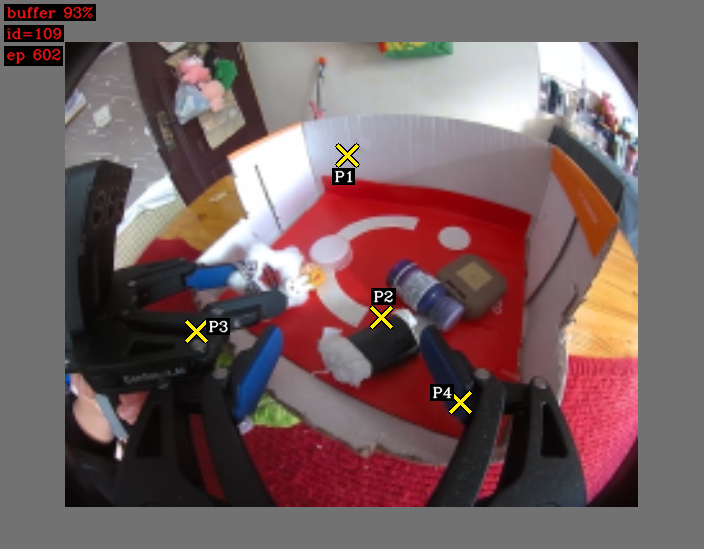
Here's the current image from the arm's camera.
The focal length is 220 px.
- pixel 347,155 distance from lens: 9.1 inches.
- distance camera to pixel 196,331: 3.4 inches.
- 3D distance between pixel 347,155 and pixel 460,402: 10.0 inches.
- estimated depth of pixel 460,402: 2.4 inches.
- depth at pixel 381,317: 6.3 inches.
